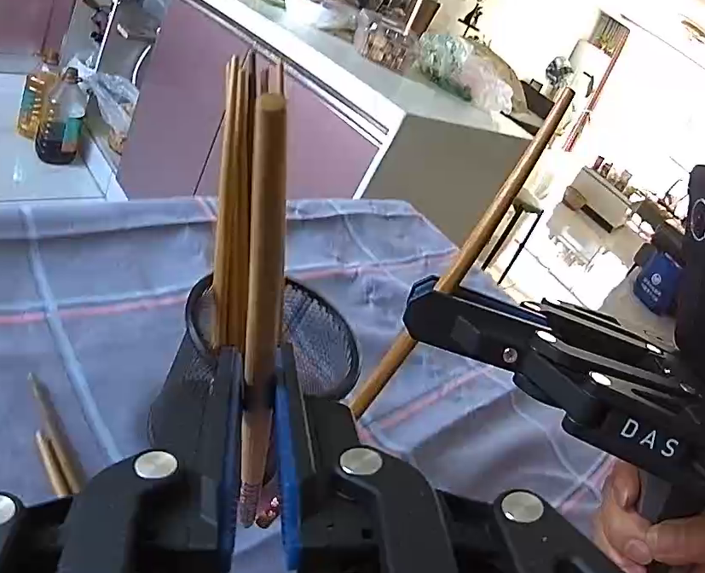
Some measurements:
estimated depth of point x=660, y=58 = 4.737 m.
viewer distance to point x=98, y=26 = 1.555 m.
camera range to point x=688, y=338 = 0.198 m.
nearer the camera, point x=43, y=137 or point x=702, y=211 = Point x=702, y=211.
